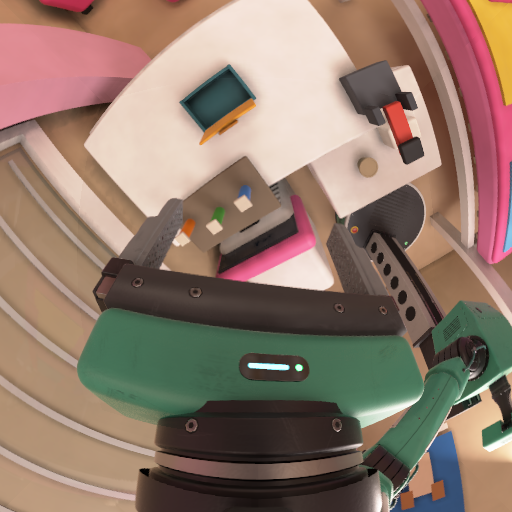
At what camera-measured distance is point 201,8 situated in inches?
26.41

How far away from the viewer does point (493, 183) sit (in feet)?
1.93

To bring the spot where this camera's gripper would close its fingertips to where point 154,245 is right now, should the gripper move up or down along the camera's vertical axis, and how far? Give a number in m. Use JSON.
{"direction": "down", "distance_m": 0.020}

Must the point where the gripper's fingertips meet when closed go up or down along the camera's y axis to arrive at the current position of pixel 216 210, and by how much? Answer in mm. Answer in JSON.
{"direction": "up", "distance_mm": 90}

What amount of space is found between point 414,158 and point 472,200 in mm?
966

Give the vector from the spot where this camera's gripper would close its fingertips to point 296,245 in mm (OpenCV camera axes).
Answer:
(134, -10, 591)

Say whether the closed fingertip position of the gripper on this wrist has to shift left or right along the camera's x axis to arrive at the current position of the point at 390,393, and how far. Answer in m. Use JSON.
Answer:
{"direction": "right", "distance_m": 0.038}

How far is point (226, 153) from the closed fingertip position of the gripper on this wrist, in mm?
423

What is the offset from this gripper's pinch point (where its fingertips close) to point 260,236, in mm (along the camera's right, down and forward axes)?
(16, -51, 720)

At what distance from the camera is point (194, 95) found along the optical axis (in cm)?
41.1

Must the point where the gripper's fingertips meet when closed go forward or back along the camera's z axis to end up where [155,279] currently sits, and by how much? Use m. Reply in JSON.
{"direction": "back", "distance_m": 0.090}

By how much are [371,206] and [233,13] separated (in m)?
1.11

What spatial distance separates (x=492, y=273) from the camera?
0.82 metres

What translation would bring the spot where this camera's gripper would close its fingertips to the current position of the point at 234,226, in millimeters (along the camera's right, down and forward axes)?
(-62, -57, 464)

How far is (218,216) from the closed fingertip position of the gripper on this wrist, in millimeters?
392

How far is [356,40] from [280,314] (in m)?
1.49

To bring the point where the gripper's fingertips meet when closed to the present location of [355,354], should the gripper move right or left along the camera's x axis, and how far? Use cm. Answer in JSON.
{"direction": "right", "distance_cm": 2.9}

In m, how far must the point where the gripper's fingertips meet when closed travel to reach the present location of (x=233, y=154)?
0.42

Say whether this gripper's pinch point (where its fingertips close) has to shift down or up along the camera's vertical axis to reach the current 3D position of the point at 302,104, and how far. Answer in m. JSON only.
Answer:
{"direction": "up", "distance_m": 0.321}

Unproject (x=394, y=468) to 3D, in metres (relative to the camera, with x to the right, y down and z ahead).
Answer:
(0.201, 0.308, 0.181)
